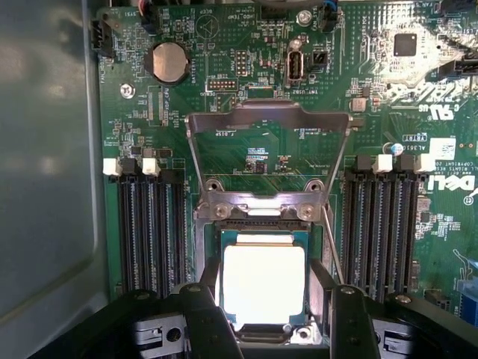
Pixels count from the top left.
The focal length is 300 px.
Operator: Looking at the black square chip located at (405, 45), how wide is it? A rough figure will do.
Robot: 1 cm
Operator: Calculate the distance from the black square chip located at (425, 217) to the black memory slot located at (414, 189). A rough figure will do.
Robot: 2 cm
